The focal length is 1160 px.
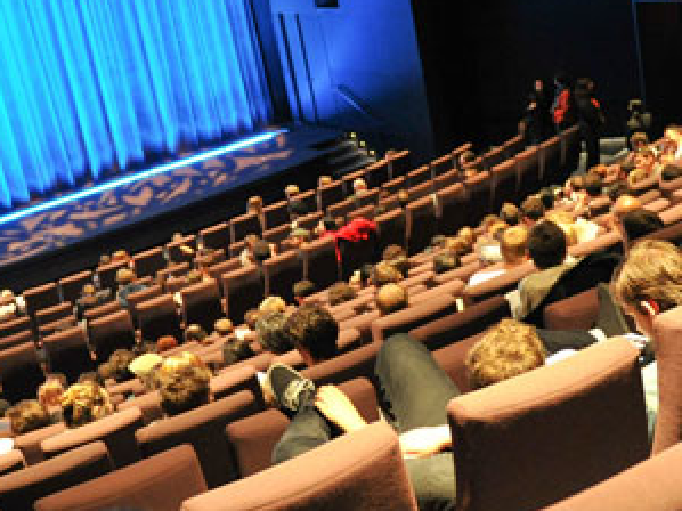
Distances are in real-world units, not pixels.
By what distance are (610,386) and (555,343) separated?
3.64 ft

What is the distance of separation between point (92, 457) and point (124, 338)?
520cm

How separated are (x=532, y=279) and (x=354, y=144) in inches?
495

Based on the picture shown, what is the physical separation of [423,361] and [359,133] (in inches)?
547

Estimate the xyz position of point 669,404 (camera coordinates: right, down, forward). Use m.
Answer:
(0.59, 0.27, 2.07)

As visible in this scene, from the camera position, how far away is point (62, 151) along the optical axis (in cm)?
1795

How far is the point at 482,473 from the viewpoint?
6.60ft

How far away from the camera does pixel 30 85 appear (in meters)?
17.7

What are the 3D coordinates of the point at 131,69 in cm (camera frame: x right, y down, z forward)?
(-325, -288, 1812)

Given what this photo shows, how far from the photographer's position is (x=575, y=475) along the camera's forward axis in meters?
2.08

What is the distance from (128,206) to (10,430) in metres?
9.89

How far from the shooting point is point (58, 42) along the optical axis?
1784 centimetres

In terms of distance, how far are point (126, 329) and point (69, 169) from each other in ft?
31.4

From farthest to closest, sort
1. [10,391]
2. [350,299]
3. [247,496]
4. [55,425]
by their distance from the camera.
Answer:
[10,391] > [350,299] > [55,425] > [247,496]

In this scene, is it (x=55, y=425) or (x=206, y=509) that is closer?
(x=206, y=509)

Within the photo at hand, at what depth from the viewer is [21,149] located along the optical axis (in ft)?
58.2

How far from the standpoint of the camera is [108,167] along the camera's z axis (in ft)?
59.5

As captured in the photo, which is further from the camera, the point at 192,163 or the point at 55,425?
the point at 192,163

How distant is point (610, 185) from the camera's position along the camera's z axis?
7.62 m

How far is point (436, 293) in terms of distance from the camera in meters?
5.28

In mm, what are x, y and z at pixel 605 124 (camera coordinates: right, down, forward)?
(3049, -1508, 13279)

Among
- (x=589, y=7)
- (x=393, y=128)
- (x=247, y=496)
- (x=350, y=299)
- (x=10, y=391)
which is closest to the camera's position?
(x=247, y=496)
